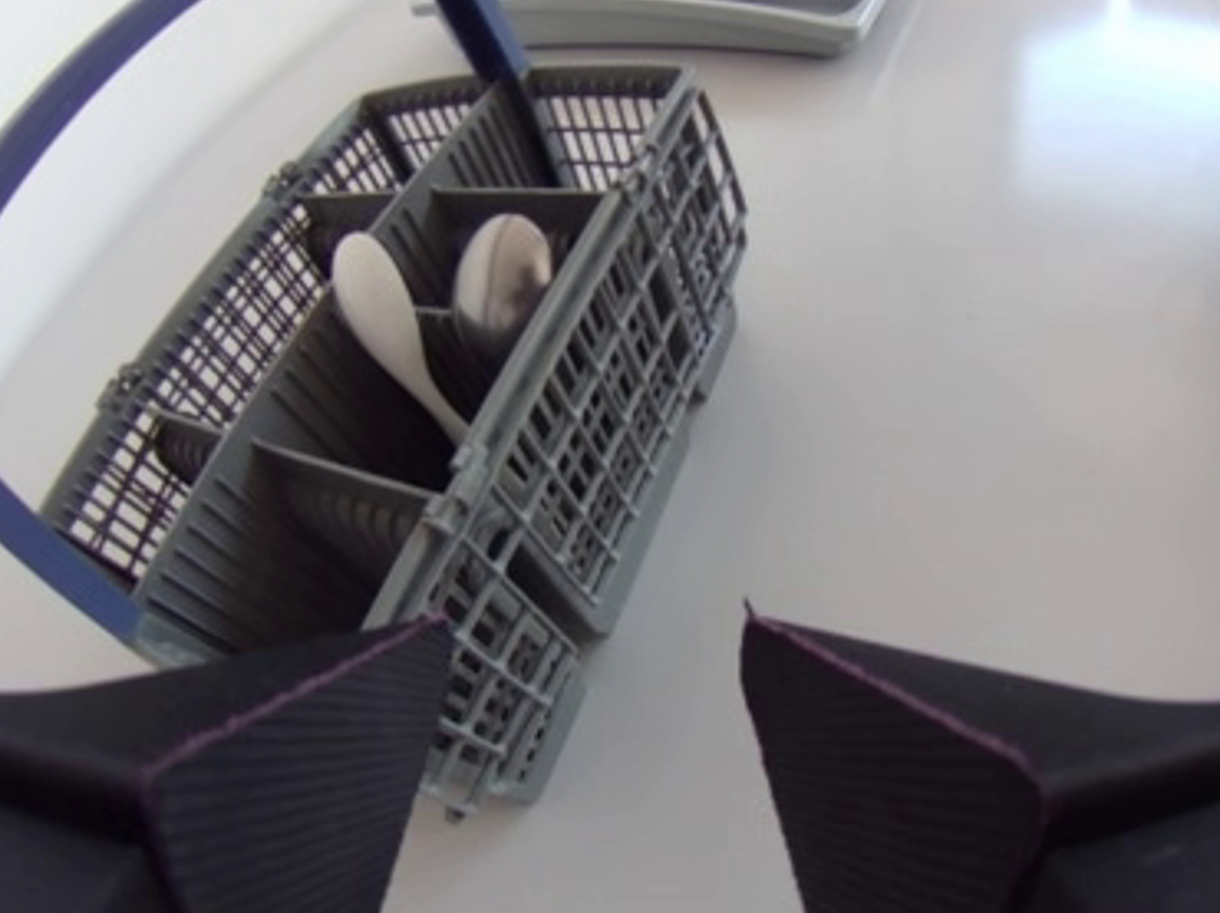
[request] To push the organizer at x=275, y=512 off the nearer of the photo's left and right edges, which side of it do I poke, right or left?
[reply] Right.
[request] Would the test x > width / 2 evaluate to true for the organizer at x=275, y=512?
[reply] No.
